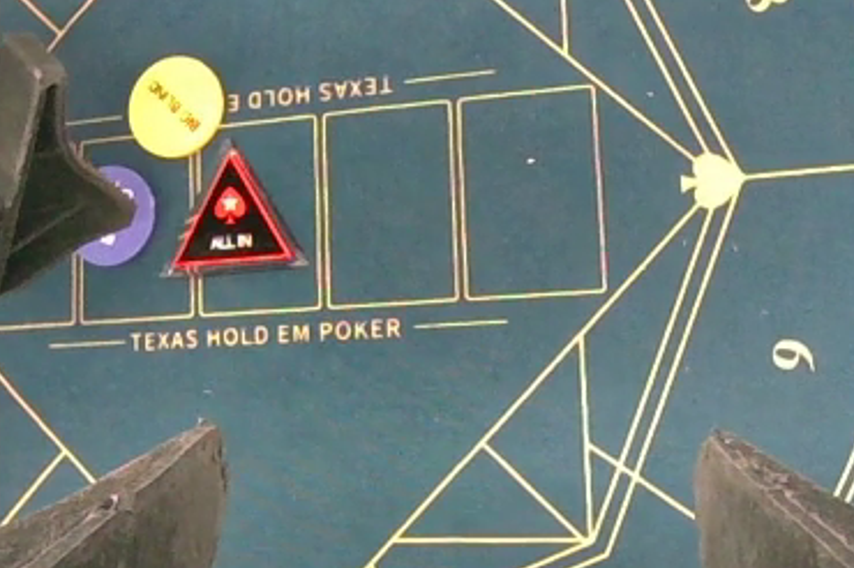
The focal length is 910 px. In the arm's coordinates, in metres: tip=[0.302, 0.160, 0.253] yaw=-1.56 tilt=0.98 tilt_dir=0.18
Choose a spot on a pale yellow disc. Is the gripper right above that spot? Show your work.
Pale yellow disc: at (176, 105)
Spot straight below the gripper: (593, 438)
Gap right in the picture ≈ -0.193 m
Gap up in the picture ≈ 0.155 m
Picture right, in the arm's axes = (cos(yaw), sin(yaw)) = (cos(-1.56), sin(-1.56)) = (0.011, -1.000)
Picture up, in the arm's axes = (-sin(yaw), cos(yaw)) = (1.000, 0.011)
Move = gap right × picture right + gap up × picture up = -0.193 × (0.011, -1.000) + 0.155 × (1.000, 0.011) = (0.153, 0.195) m
New position = tip + move = (0.302, 0.160) + (0.153, 0.195) = (0.455, 0.355) m
Distance to move = √(0.153² + 0.195²) = 0.248 m
Lined up (within 0.02 m)? 0.248 ≥ 0.02, so no
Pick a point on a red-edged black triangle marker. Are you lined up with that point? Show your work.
Red-edged black triangle marker: at (238, 232)
Spot straight below the gripper: (593, 438)
Gap right in the picture ≈ -0.158 m
Gap up in the picture ≈ 0.092 m
Picture right, in the arm's axes = (cos(yaw), sin(yaw)) = (cos(-1.56), sin(-1.56)) = (0.011, -1.000)
Picture up, in the arm's axes = (-sin(yaw), cos(yaw)) = (1.000, 0.011)
Move = gap right × picture right + gap up × picture up = -0.158 × (0.011, -1.000) + 0.092 × (1.000, 0.011) = (0.090, 0.159) m
New position = tip + move = (0.302, 0.160) + (0.090, 0.159) = (0.392, 0.319) m
Distance to move = √(0.090² + 0.159²) = 0.183 m
Lined up (within 0.02 m)? 0.183 ≥ 0.02, so no
